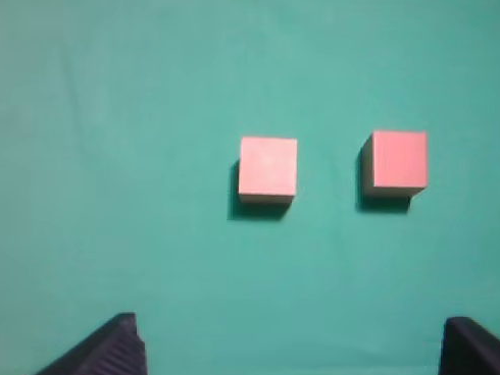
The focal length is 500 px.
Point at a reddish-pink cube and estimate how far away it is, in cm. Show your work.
Location: (395, 155)
Opposite edges: (362, 164), (427, 164)
Apparent size = 427 - 362 = 65 px
Physical size ≈ 3.6 cm
Distance from the camera = focal length · physical size / apparent size = 500 · 3.6 / 65 = 27.7 cm
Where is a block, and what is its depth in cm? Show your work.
Location: (267, 158)
Opposite edges: (266, 203), (269, 138)
Apparent size = √((269 - 266)² + (203 - 138)²) = 65 px
Physical size ≈ 3.7 cm
Distance from the camera = focal length · physical size / apparent size = 500 · 3.7 / 65 = 28.5 cm
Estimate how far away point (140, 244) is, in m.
0.286
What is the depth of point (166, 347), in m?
0.277
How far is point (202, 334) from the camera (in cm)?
27.9
